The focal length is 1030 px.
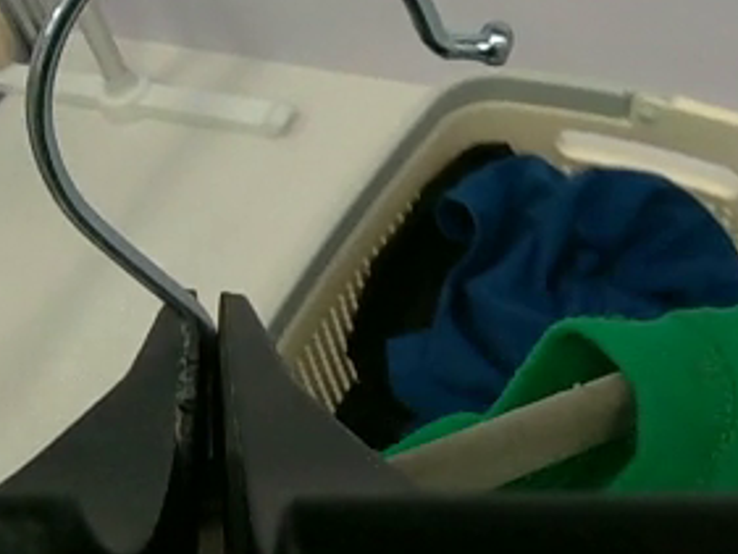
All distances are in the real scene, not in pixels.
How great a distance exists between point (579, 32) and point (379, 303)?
32.4cm

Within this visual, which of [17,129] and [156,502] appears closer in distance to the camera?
[156,502]

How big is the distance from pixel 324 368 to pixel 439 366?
0.409ft

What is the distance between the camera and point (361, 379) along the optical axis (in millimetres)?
646

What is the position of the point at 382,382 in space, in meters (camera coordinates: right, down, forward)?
(0.006, 0.061, 0.626)

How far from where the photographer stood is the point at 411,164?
2.192ft

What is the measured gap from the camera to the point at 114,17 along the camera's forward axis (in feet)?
3.457

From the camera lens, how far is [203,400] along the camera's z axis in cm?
10.9

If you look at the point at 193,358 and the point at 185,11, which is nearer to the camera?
the point at 193,358

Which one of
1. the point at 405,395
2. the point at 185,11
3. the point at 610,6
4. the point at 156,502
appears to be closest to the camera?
the point at 156,502

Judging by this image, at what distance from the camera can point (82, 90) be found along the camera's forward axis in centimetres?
101.2

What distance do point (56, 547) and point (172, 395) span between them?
6.7 centimetres

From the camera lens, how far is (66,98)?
1.023 metres

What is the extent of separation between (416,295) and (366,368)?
55mm

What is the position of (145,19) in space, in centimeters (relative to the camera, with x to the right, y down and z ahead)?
(-23.3, -26.9, 103.8)

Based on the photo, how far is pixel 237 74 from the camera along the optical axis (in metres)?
1.008

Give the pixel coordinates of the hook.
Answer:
[43, 98]

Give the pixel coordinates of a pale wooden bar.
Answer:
(552,426)

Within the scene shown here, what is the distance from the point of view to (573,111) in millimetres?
668
